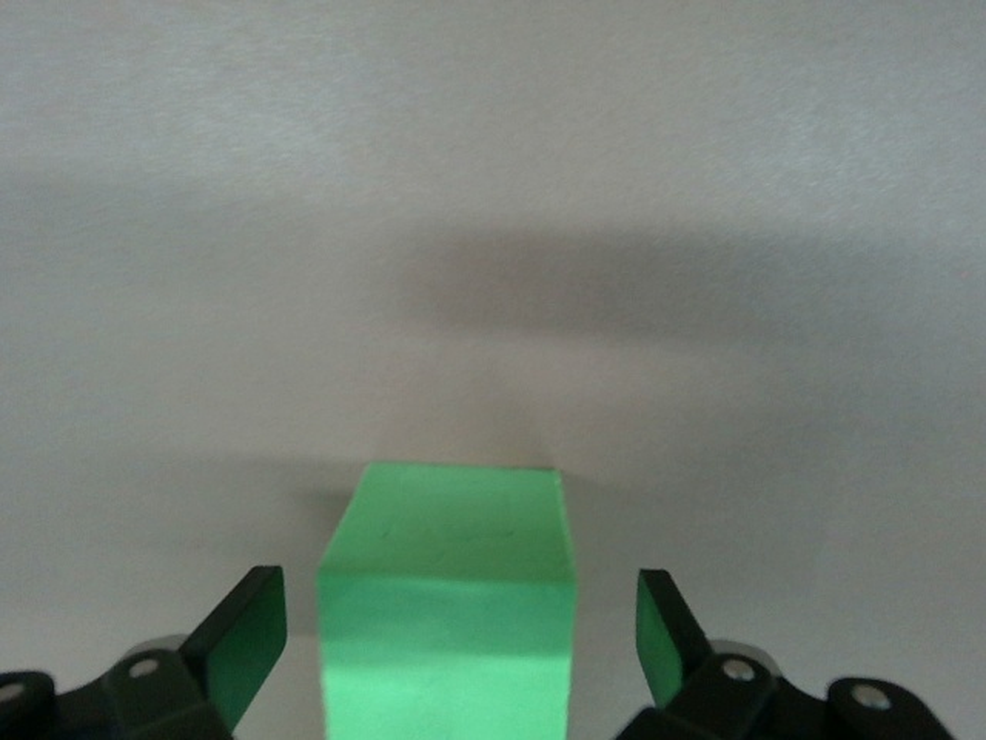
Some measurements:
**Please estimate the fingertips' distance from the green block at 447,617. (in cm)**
2.4 centimetres

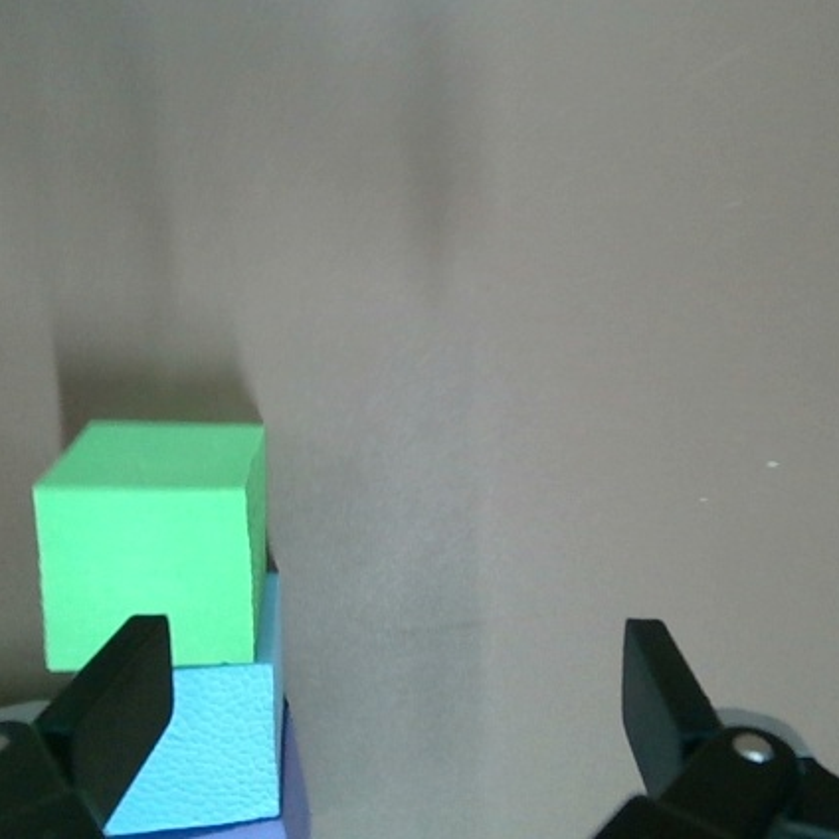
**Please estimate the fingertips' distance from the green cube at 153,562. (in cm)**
9.5 centimetres

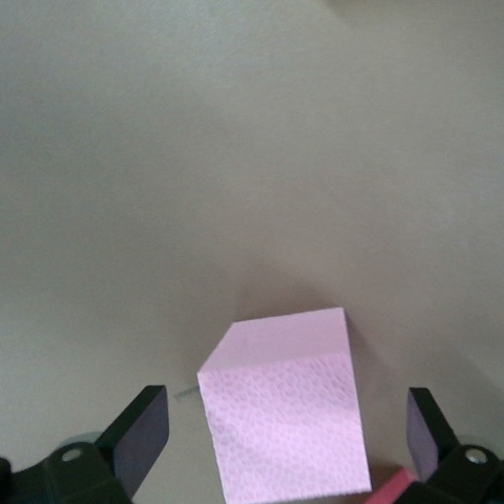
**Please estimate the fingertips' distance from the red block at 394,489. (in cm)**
10.4 centimetres

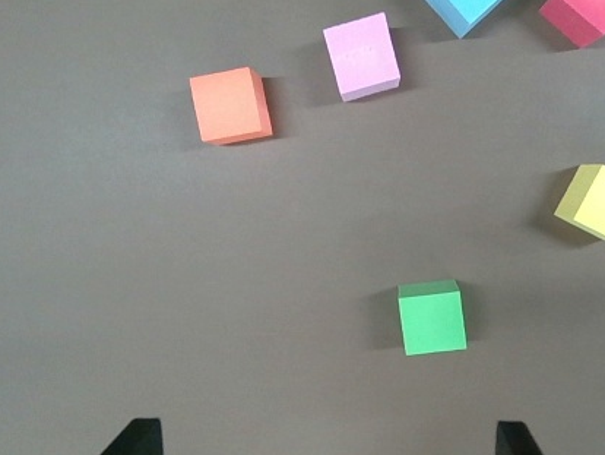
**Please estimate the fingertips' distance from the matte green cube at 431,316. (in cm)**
40.9 centimetres

